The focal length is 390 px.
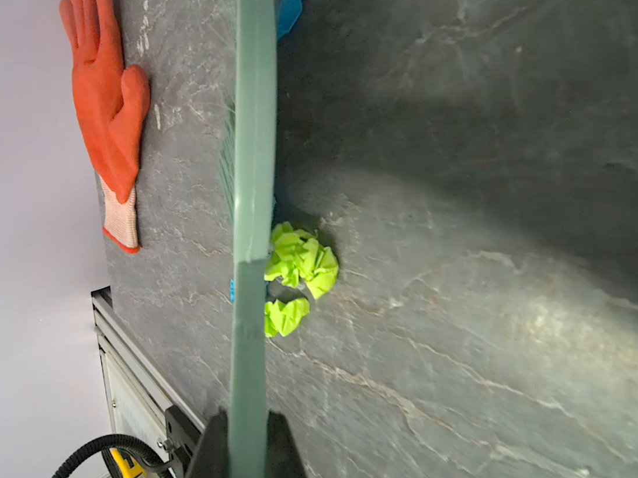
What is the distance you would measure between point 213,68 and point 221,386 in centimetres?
20.8

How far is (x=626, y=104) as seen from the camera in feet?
0.35

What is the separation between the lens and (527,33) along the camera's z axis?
0.379 feet

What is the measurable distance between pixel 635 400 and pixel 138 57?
305 mm

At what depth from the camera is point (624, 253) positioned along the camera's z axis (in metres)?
0.12

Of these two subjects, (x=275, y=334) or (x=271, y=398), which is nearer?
(x=275, y=334)

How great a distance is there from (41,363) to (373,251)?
527 millimetres

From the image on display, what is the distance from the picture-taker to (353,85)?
0.503 feet

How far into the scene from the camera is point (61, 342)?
493mm

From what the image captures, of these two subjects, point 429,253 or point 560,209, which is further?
point 429,253

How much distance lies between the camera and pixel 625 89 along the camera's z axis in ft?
0.35

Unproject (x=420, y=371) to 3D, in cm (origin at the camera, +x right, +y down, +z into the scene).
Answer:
(3.7, 4.8, 16.7)

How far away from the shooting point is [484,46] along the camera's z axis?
12.2 centimetres

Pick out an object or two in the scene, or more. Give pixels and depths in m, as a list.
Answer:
- hand brush (254,118): 0.093 m
- paper scraps (302,264): 0.172 m

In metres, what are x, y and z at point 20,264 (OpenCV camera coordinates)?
(-0.363, 0.030, 0.423)

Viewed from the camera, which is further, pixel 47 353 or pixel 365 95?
pixel 47 353

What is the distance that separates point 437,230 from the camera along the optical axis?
0.481 feet

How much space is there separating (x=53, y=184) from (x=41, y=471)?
393mm
